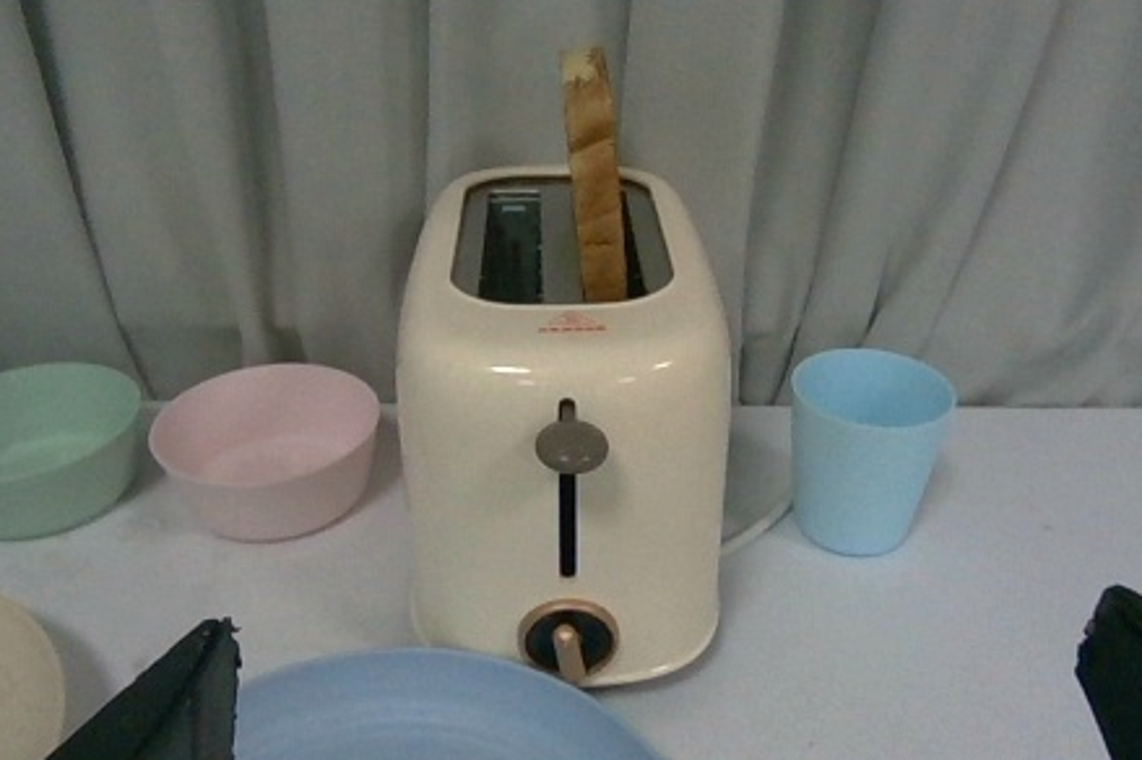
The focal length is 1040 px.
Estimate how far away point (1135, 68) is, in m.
0.504
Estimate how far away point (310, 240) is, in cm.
55.3
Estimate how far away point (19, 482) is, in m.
0.498
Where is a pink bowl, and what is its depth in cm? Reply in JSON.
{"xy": [264, 446], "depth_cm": 58.9}
